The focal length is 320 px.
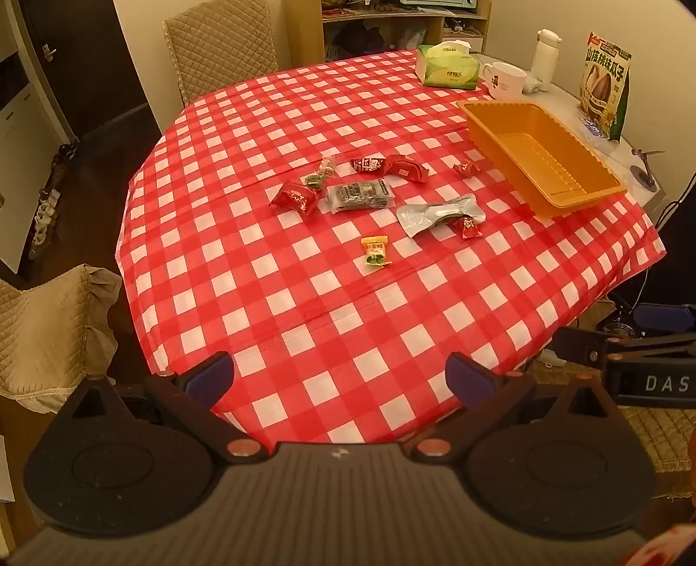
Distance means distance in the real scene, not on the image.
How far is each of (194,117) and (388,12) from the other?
983mm

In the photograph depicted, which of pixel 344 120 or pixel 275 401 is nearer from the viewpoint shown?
pixel 275 401

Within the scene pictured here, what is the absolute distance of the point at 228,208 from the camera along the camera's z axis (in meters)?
0.439

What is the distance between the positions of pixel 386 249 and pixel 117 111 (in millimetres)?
3138

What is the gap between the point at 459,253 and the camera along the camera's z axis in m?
0.380

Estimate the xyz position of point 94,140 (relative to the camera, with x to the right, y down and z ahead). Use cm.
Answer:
(-220.1, -120.5, 210.4)

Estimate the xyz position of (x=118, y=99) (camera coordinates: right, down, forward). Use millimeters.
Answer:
(-1999, -1586, 2098)

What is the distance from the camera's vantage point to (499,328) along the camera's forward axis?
0.330 m

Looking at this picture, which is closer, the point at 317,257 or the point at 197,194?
the point at 317,257

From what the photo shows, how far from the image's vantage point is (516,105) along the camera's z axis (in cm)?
49.9

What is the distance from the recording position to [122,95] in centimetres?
208.5

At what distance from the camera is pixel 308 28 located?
1.027m

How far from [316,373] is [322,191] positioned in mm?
255

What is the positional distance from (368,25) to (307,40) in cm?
42.7

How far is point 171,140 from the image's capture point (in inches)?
22.63

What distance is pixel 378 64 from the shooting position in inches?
28.82

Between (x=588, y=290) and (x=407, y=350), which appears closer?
(x=407, y=350)

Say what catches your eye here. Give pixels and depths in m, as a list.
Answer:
- red candy (470, 229): 0.385 m
- checked table (348, 331): 0.338 m
- yellow candy (376, 250): 0.380 m
- orange tray (544, 153): 0.505 m
- dark packet (361, 198): 0.417 m
- silver pouch (440, 213): 0.396 m
